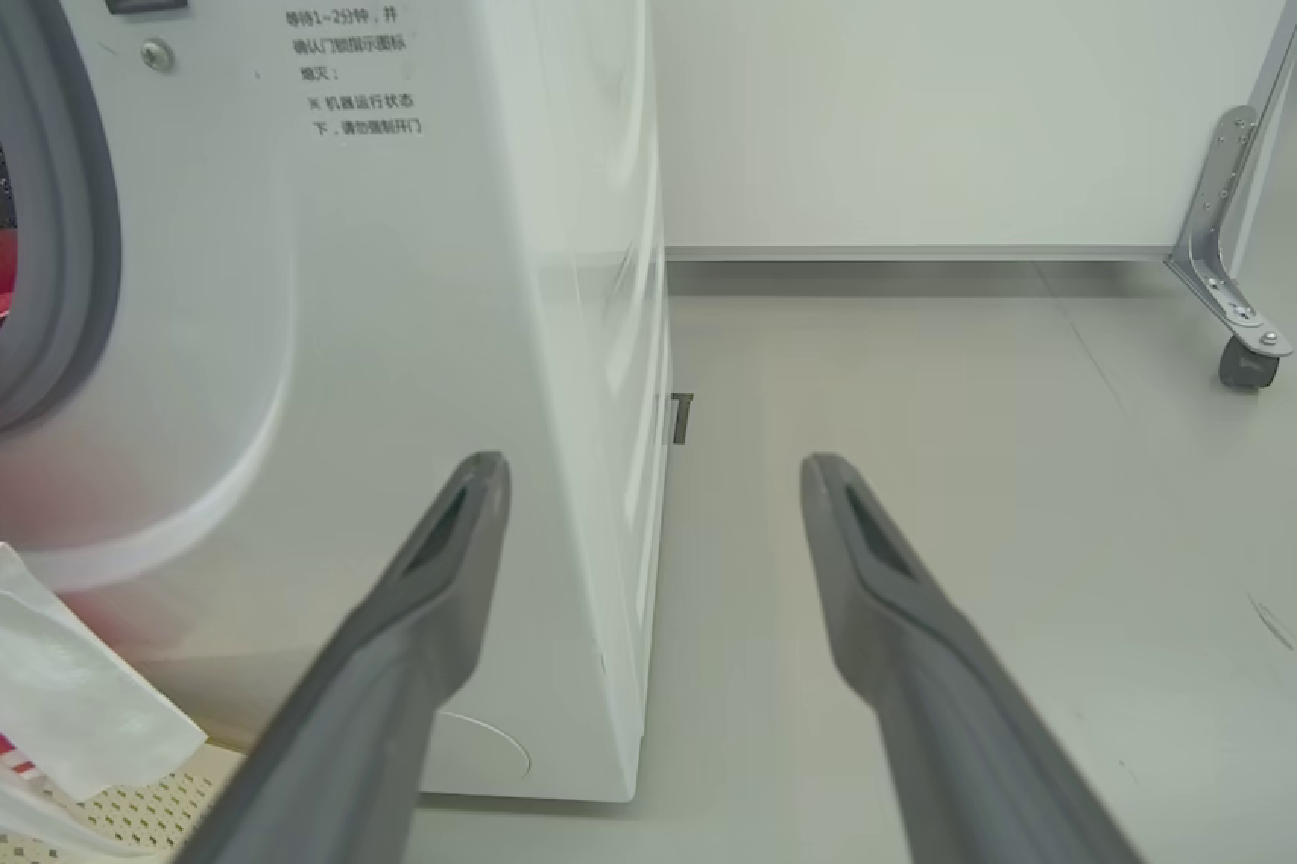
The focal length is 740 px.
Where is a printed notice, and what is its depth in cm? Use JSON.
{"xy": [339, 0], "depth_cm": 17.4}
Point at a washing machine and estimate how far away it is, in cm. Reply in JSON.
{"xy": [265, 76], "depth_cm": 18.6}
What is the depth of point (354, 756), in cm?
6.8
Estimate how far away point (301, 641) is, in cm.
34.8
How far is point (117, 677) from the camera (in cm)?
28.8
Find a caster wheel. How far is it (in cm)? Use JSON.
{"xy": [1250, 368], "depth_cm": 69.7}
